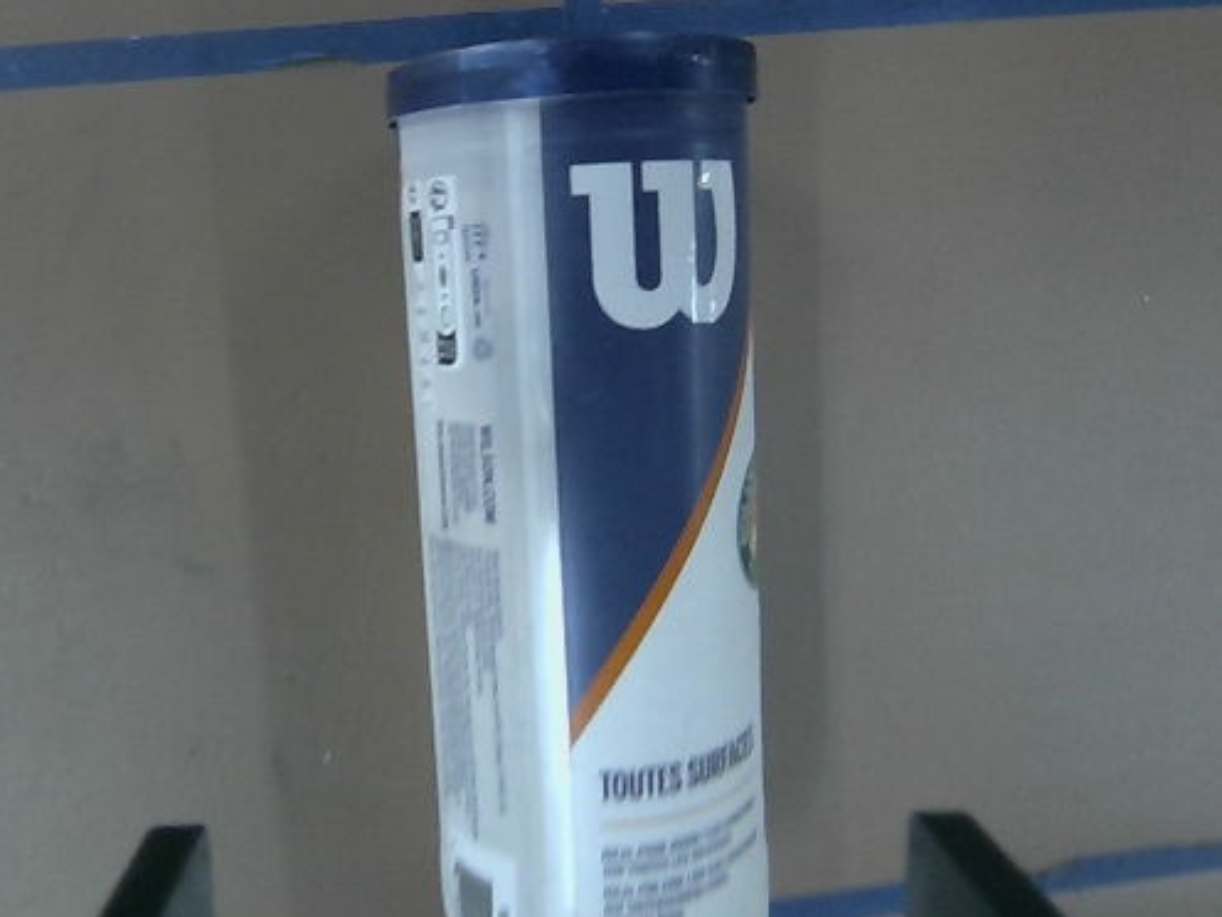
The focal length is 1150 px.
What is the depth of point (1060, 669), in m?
0.313
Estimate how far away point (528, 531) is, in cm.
22.1
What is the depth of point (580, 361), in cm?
21.1
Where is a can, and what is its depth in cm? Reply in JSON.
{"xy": [572, 168], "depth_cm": 20.6}
